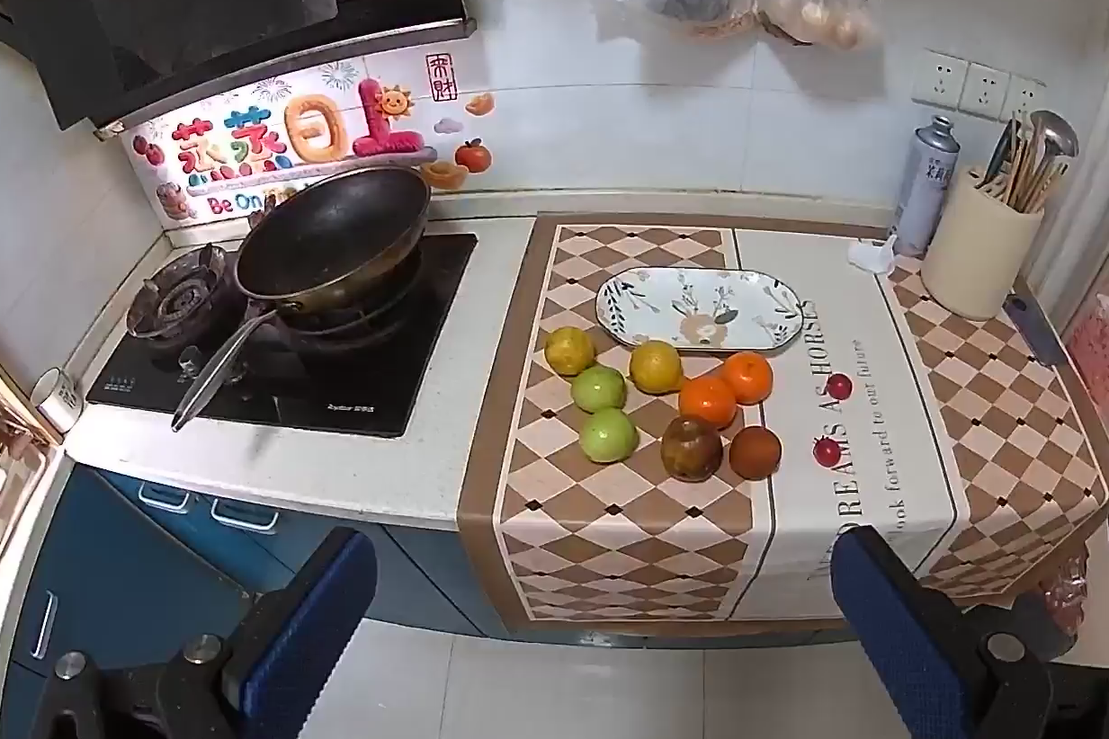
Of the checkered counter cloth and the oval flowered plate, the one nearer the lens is the checkered counter cloth.
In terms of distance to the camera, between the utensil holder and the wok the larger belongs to the wok.
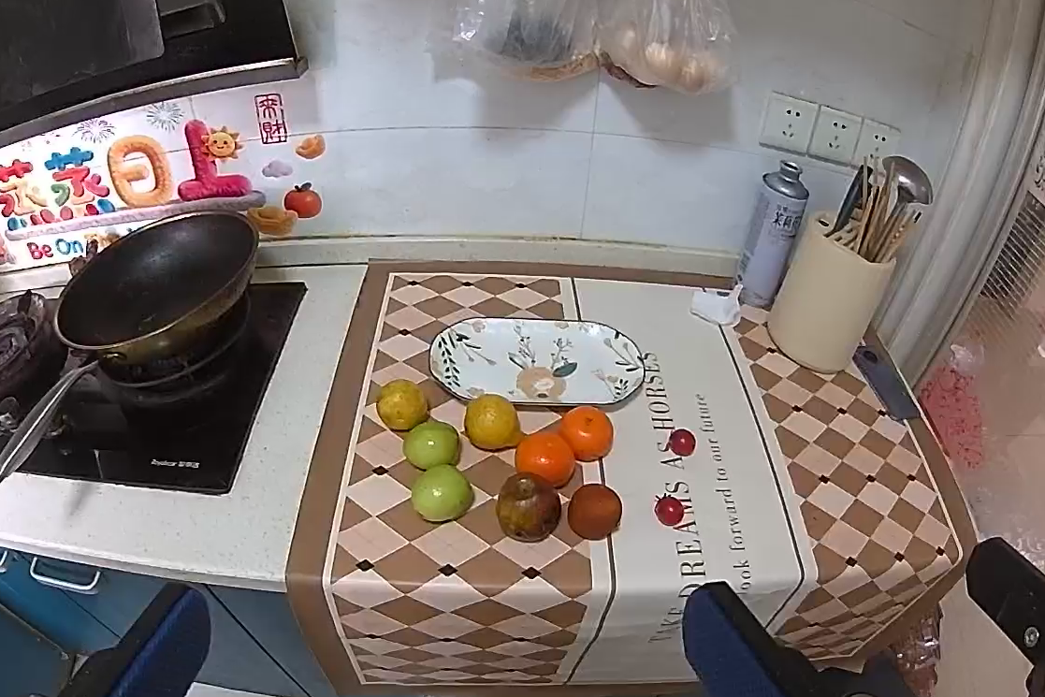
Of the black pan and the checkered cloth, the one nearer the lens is the checkered cloth.
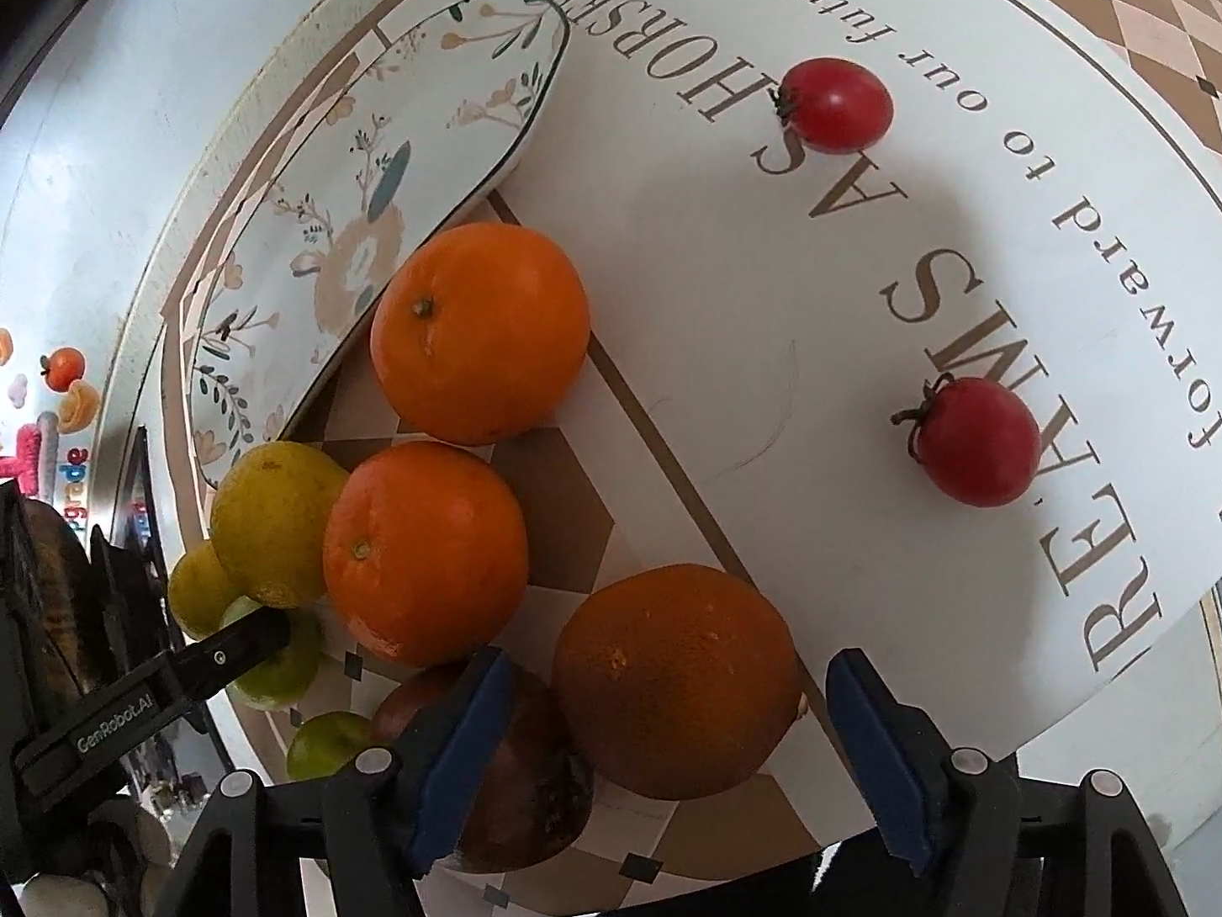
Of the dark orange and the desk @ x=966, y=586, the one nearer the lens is the dark orange.
